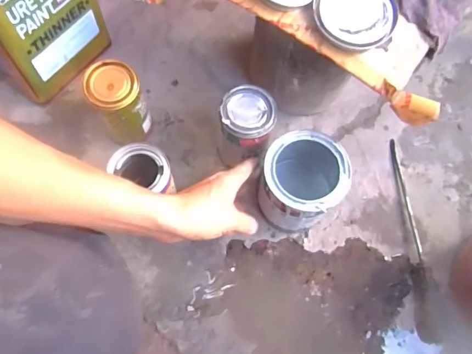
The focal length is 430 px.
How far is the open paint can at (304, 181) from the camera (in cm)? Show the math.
Edge pixels: (298, 130), (298, 231)
Real span ≈ 13.4 cm
Span in the image = 231 - 130 = 101 px
Distance = focal length · real span / span in the image = 430 · 13.4 / 101 = 57.0 cm
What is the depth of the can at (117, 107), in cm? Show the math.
Edge pixels: (95, 63), (145, 139)
Real span ≈ 13.1 cm
Span in the image = √((145 - 95)² + (139 - 63)²) = 91 px
Distance = focal length · real span / span in the image = 430 · 13.1 / 91 = 61.9 cm
